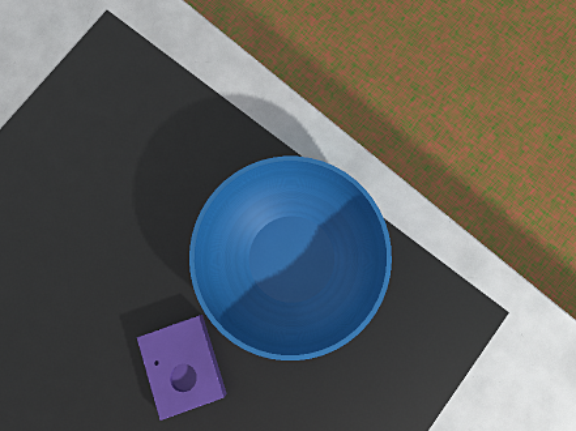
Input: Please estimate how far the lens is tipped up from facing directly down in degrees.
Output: 7
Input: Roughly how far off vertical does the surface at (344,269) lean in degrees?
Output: 59
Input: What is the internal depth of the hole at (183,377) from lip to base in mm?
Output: 11
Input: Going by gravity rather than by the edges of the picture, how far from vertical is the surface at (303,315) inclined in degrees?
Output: 57
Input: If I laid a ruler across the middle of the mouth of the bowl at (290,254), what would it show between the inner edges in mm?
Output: 181
